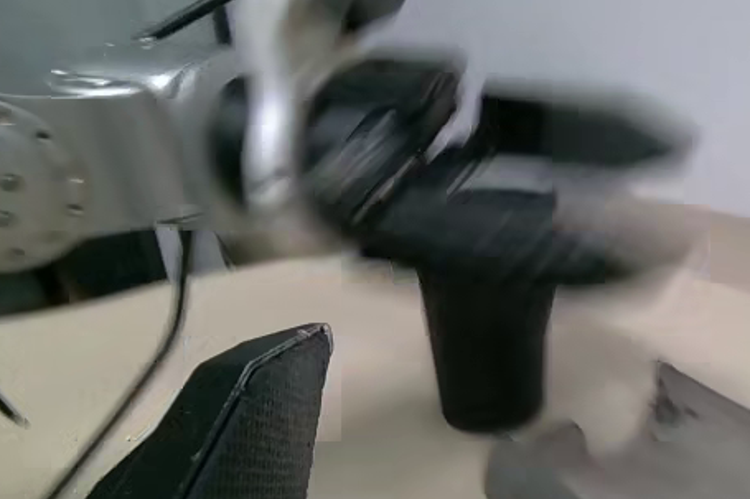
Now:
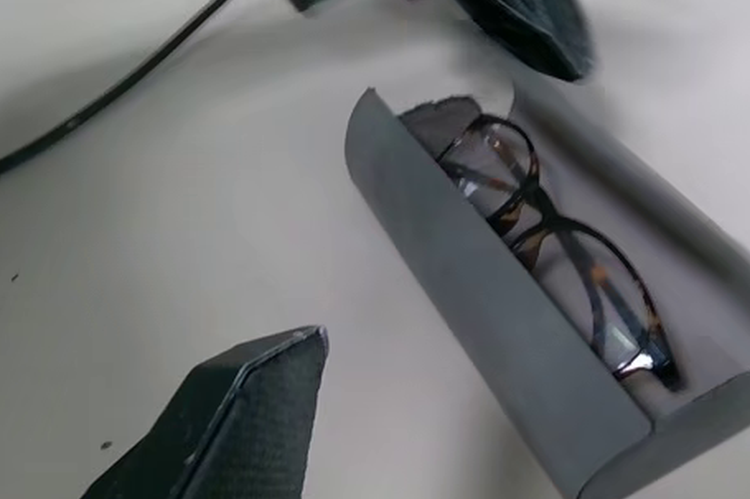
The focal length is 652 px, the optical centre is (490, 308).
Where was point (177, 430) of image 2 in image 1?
on the gripper
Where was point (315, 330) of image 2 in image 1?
on the gripper
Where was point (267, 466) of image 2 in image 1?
on the gripper
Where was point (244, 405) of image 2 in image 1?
on the gripper
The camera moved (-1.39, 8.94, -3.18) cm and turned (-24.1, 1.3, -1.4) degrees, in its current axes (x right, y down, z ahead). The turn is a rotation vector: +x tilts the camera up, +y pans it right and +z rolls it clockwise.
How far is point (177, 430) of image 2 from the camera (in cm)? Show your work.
Match in image 1: it moves with the camera, so can't triangulate
Depth ≈ 6.5 cm
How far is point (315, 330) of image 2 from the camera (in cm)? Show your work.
Match in image 1: it moves with the camera, so can't triangulate
Depth ≈ 9.7 cm
